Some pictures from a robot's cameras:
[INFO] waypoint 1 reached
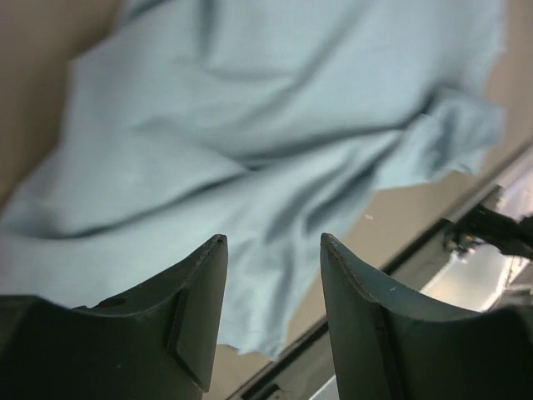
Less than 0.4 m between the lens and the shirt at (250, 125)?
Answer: Yes.
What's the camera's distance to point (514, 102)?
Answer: 0.594 m.
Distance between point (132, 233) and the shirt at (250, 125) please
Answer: 0.127 m.
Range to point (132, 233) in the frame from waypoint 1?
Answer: 0.209 m.
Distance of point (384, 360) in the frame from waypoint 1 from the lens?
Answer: 0.062 m.
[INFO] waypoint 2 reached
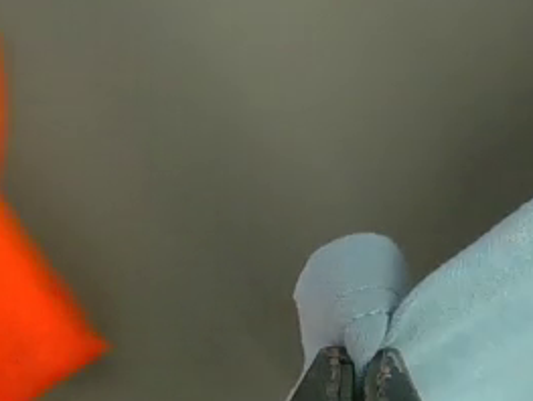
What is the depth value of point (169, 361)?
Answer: 0.349 m.
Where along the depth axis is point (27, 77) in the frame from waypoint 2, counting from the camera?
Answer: 0.378 m.
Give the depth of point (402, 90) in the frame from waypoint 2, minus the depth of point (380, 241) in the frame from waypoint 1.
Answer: -0.129 m.
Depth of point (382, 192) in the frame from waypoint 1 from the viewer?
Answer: 0.437 m.
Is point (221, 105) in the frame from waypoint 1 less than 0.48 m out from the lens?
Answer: Yes.
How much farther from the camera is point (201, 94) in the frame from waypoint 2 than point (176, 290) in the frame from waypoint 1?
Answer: 0.285 m.
